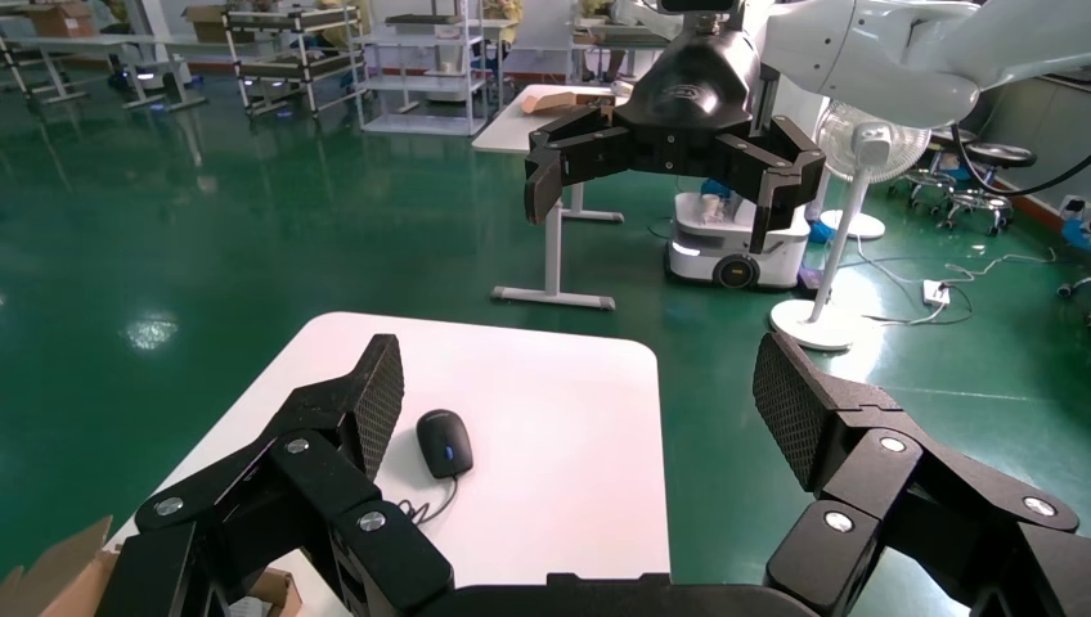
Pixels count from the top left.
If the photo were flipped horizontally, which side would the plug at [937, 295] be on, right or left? Left.
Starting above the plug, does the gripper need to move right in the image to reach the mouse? No.
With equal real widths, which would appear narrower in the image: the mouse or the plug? The plug.
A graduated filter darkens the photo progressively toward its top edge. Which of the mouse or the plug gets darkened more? The plug.
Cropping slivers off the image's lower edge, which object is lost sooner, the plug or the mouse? The mouse.
